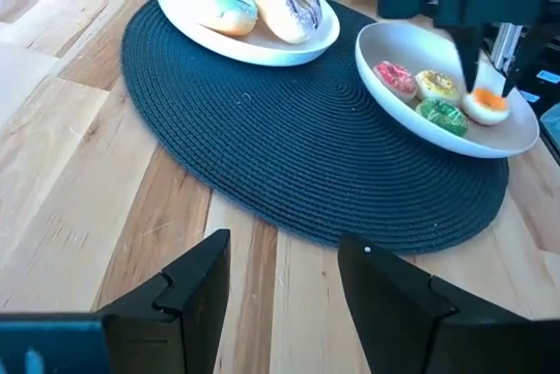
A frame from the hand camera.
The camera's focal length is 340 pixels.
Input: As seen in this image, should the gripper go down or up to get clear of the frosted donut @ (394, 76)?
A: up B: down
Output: B: down
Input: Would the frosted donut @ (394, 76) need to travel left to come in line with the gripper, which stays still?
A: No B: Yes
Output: B: Yes
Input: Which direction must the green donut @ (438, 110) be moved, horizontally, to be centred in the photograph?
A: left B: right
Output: A: left
